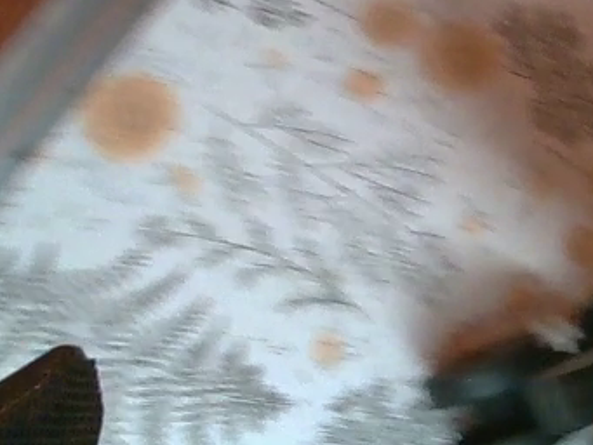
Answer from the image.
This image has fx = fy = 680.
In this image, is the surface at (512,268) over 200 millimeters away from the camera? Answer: Yes
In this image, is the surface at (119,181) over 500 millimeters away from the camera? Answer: No
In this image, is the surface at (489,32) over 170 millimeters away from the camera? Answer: Yes
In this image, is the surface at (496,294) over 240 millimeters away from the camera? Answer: Yes
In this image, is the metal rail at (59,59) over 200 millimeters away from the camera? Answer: Yes
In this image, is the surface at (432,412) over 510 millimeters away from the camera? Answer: No
